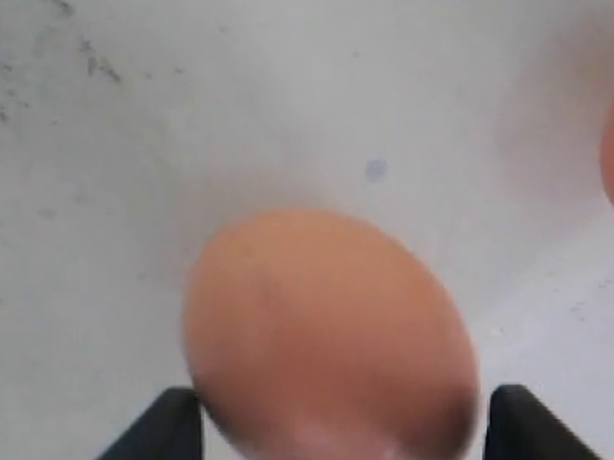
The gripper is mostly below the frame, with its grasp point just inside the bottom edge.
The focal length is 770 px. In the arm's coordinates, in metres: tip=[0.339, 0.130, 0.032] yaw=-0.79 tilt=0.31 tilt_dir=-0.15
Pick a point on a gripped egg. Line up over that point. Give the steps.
Gripped egg: at (325, 347)
Where the gripper would land: (349, 441)
Error right in the picture ≈ -0.007 m
Error up in the picture ≈ 0.018 m
Picture right, in the arm's axes = (cos(yaw), sin(yaw)) = (cos(-0.79), sin(-0.79)) = (0.704, -0.710)
Picture up, in the arm's axes = (-sin(yaw), cos(yaw)) = (0.710, 0.704)
Move = error right × picture right + error up × picture up = -0.007 × (0.704, -0.710) + 0.018 × (0.710, 0.704) = (0.008, 0.018) m
Goal = tip + move = (0.339, 0.130) + (0.008, 0.018) = (0.347, 0.148) m
Distance to move = √(0.008² + 0.018²) = 0.01970 m
Lined up before moving (within 0.02 m)? 0.01970 < 0.02, so yes
